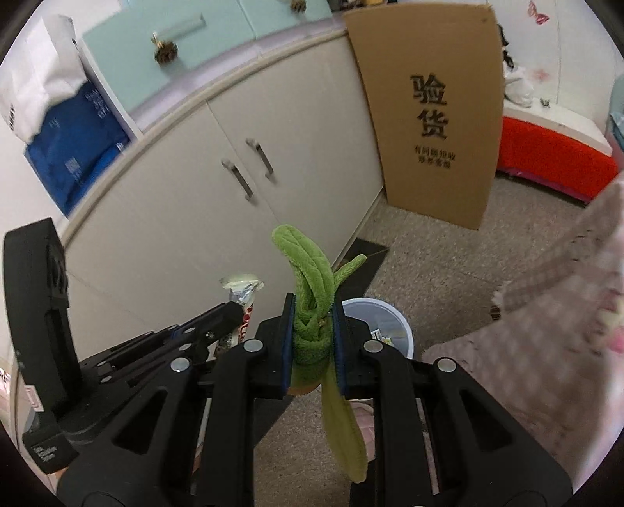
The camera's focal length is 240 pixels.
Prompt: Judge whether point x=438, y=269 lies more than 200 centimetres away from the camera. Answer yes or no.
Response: no

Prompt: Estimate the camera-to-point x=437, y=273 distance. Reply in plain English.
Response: Looks like 79.3 centimetres.

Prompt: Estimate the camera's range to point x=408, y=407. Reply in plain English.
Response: Point x=408, y=407 sits about 4.9 centimetres away.

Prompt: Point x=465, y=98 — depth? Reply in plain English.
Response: Roughly 49.2 centimetres.

